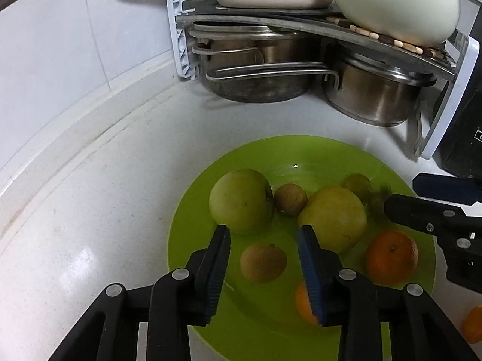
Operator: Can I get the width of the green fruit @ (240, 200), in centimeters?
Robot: ~4.5 cm
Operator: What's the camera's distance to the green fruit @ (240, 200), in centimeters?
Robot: ~15.3 cm
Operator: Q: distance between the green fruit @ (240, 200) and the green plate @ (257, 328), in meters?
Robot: ~0.088 m
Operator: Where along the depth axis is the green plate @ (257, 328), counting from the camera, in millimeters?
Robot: ~125 mm
